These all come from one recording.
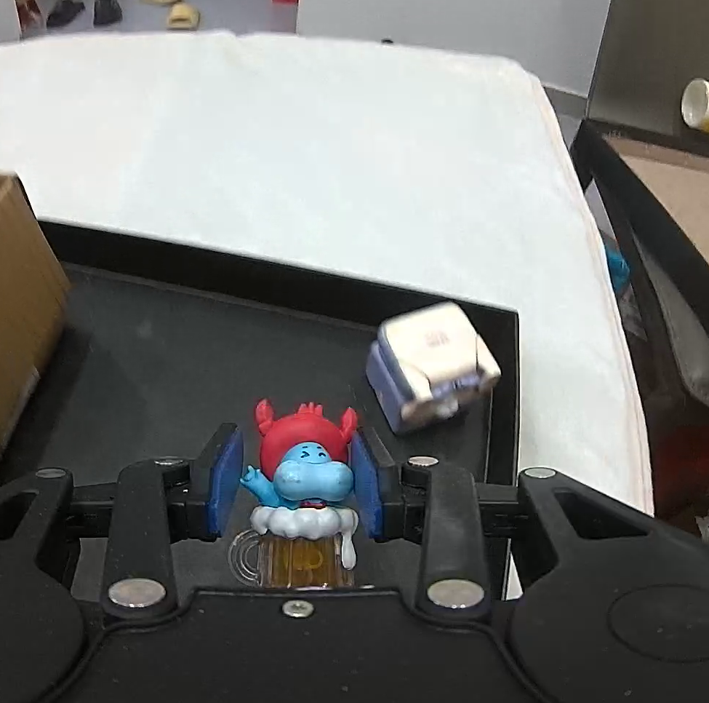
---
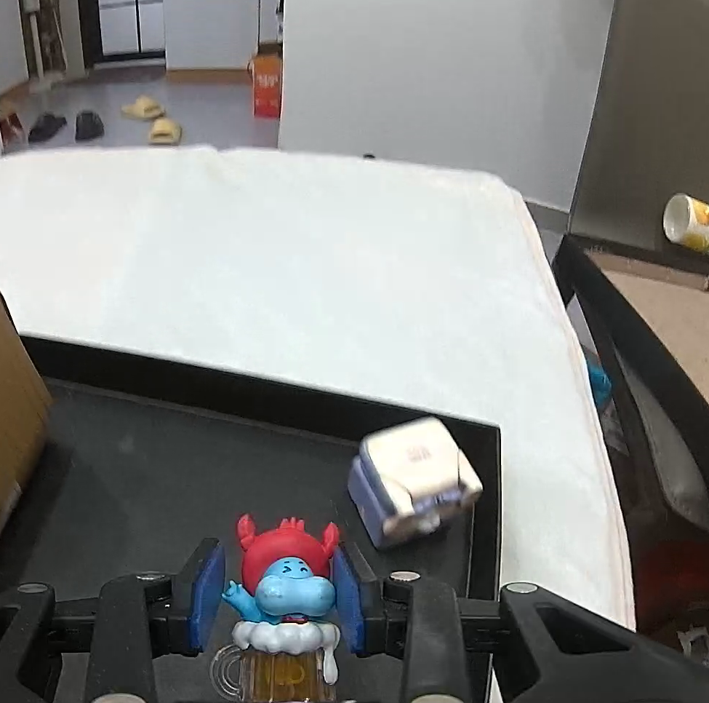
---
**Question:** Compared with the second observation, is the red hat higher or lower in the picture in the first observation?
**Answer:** Higher

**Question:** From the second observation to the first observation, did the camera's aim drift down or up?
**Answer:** Down

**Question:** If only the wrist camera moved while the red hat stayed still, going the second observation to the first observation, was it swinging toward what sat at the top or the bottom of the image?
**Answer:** The bottom

